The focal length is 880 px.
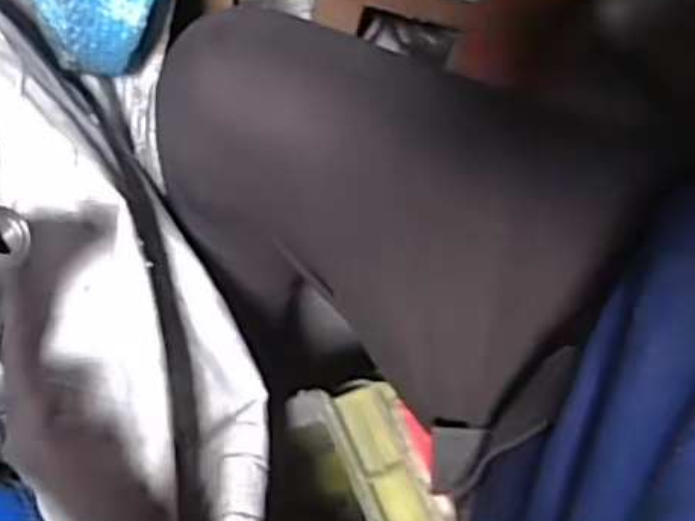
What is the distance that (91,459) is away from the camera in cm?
43.9

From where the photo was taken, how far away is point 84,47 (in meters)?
0.509

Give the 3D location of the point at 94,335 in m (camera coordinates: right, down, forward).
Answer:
(-0.138, 0.041, 0.471)

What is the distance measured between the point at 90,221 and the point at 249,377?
12.7 centimetres

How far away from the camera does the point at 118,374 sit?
463 mm

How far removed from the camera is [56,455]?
43.7 cm

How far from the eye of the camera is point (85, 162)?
46.9 centimetres

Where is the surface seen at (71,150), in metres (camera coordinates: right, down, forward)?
(-0.153, -0.060, 0.467)

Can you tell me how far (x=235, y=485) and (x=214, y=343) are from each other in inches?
3.61

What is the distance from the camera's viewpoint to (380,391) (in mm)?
539

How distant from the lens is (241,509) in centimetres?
46.0

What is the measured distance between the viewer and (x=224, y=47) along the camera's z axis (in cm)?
52.4

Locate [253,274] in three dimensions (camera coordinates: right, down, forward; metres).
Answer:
(-0.068, 0.009, 0.618)

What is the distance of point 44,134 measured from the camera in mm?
471
